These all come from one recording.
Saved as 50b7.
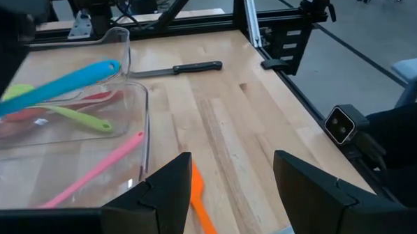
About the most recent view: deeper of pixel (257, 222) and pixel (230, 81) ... Pixel (230, 81).
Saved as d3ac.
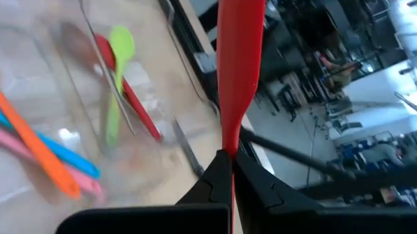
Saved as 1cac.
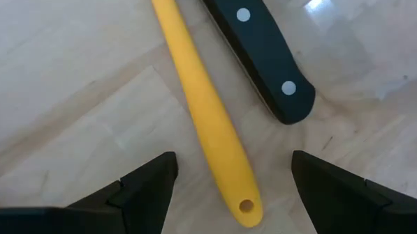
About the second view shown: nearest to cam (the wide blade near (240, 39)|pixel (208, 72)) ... The wide blade near (240, 39).
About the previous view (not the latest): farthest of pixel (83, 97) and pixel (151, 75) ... Pixel (151, 75).
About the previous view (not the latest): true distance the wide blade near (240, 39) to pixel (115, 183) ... 28.6 cm.
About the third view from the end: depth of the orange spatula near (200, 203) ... 27.6 cm.
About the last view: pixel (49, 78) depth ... 9.4 cm.
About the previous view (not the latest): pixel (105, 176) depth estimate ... 30.1 cm.
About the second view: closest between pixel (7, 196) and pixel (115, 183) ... Pixel (7, 196).
